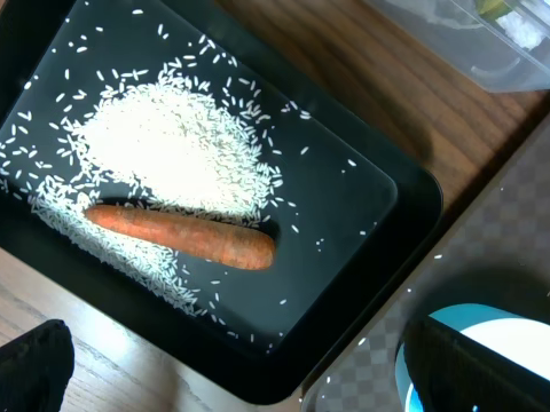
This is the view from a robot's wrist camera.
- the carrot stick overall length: 12.9 cm
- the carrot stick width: 2.2 cm
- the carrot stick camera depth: 24.1 cm
